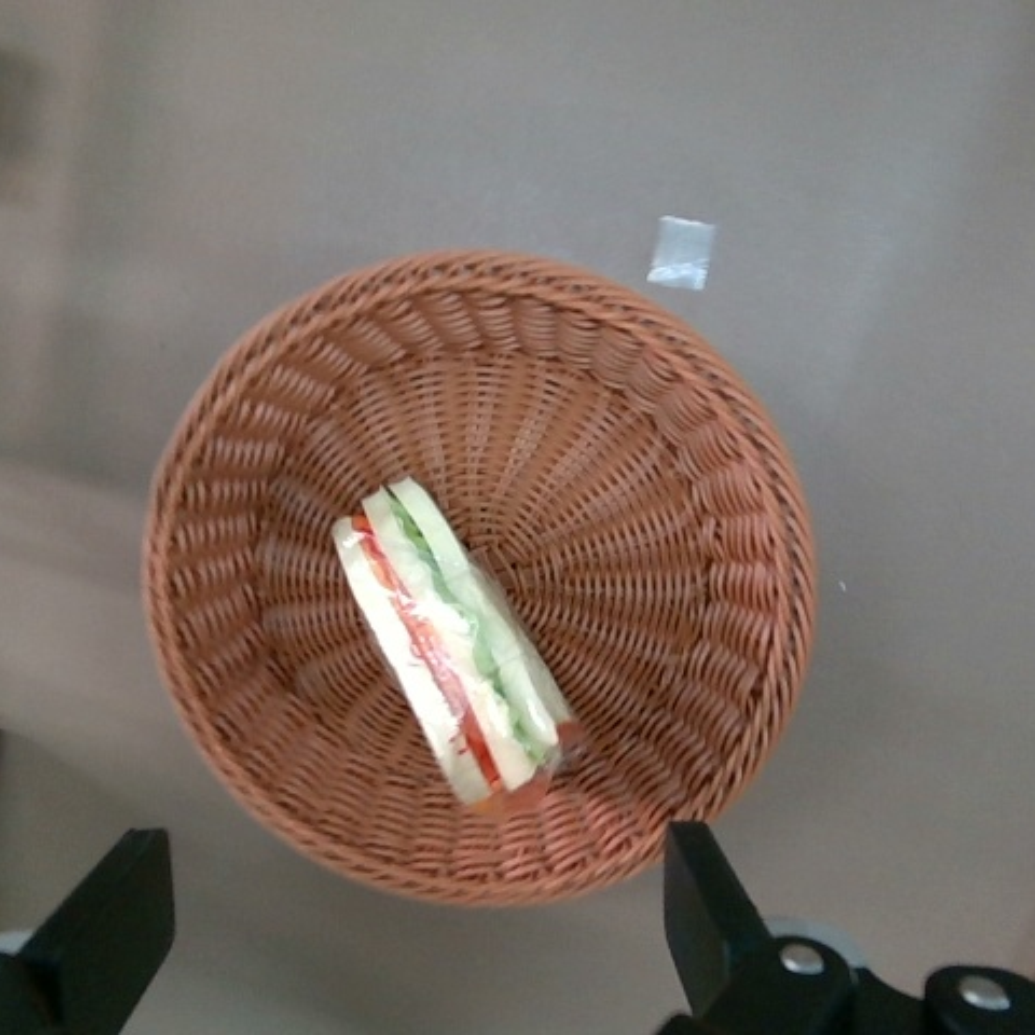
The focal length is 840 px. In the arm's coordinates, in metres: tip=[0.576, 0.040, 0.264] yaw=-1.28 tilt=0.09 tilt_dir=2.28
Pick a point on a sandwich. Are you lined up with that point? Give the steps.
Sandwich: pixel (451, 645)
Going straight down, the gripper lands at: (482, 556)
Error right in the picture ≈ -0.009 m
Error up in the picture ≈ -0.027 m
Picture right, in the arm's axes = (cos(yaw), sin(yaw)) = (cos(-1.28), sin(-1.28)) = (0.287, -0.958)
Picture up, in the arm's axes = (-sin(yaw), cos(yaw)) = (0.958, 0.287)
Move = error right * picture right + error up * picture up = -0.009 * (0.287, -0.958) + (-0.027) * (0.958, 0.287) = (-0.028, 0.001) m
Target = tip + move = (0.576, 0.040) + (-0.028, 0.001) = (0.548, 0.041) m
Distance to move = sqrt((-0.028)^2 + 0.001^2) = 0.028 m
Lined up (within 0.02 m)? 0.028 >= 0.02, so no
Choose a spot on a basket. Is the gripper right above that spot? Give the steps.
Basket: pixel (725, 432)
Going straight down, the gripper lands at: (482, 556)
Error right in the picture ≈ 0.101 m
Error up in the picture ≈ 0.053 m
Picture right, in the arm's axes = (cos(yaw), sin(yaw)) = (cos(-1.28), sin(-1.28)) = (0.287, -0.958)
Picture up, in the arm's axes = (-sin(yaw), cos(yaw)) = (0.958, 0.287)
Move = error right * picture right + error up * picture up = 0.101 * (0.287, -0.958) + 0.053 * (0.958, 0.287) = (0.080, -0.082) m
Target = tip + move = (0.576, 0.040) + (0.080, -0.082) = (0.656, -0.042) m
Distance to move = sqrt(0.080^2 + (-0.082)^2) = 0.115 m
Lined up (within 0.02 m)? 0.115 >= 0.02, so no
